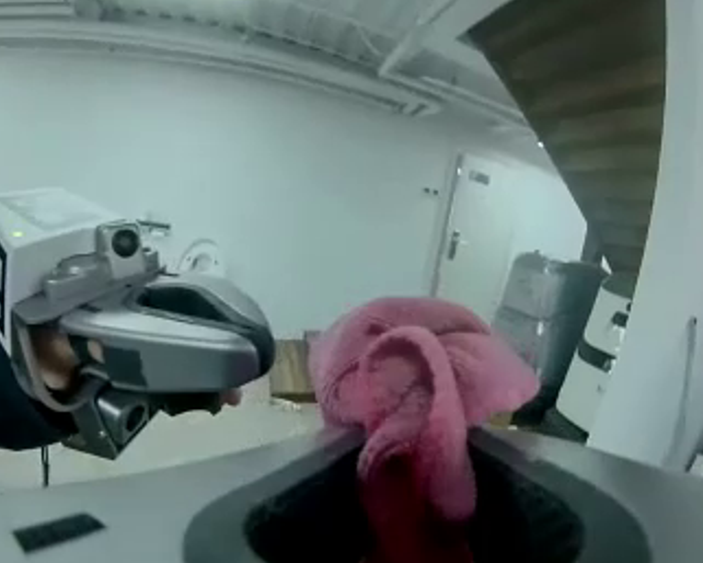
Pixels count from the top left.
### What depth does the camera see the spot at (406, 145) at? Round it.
Estimated at 321 cm.

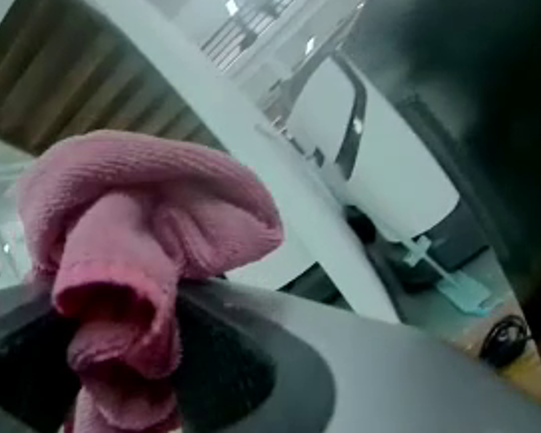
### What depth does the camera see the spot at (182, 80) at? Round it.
Estimated at 91 cm.

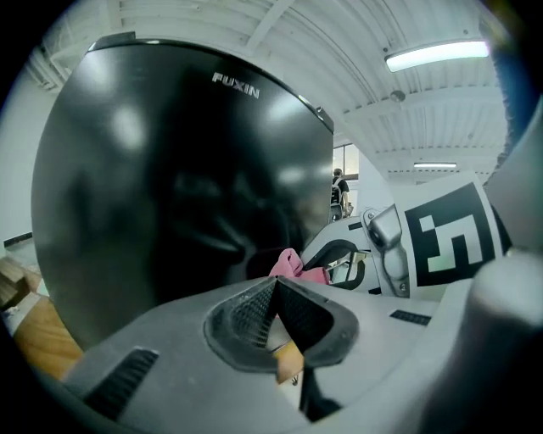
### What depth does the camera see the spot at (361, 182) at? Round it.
Estimated at 474 cm.

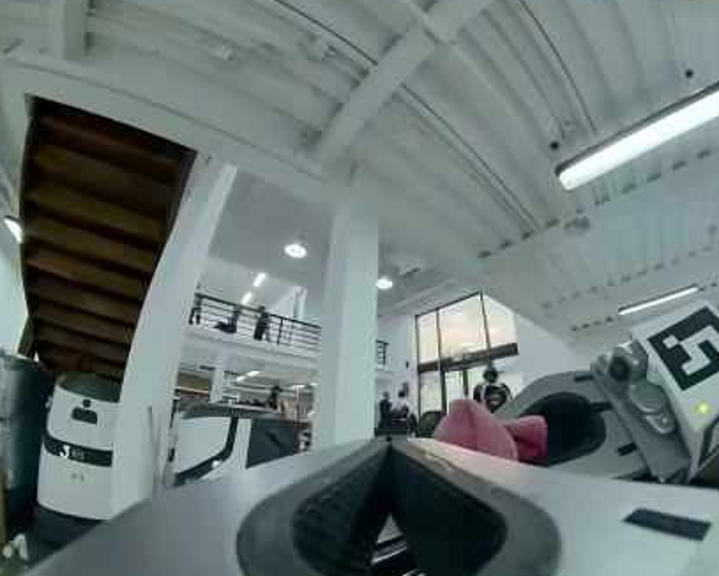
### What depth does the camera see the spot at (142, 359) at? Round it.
Estimated at 96 cm.

